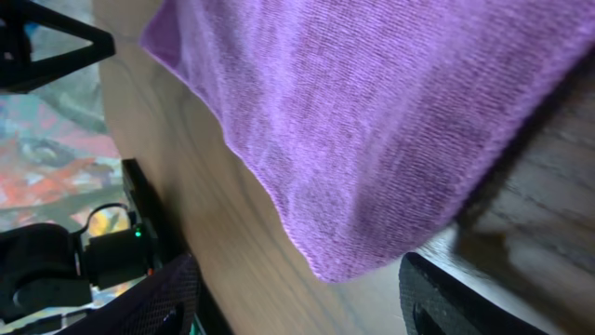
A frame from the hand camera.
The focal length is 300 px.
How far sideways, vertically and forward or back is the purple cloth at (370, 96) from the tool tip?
28mm right / 49mm up / 39mm forward
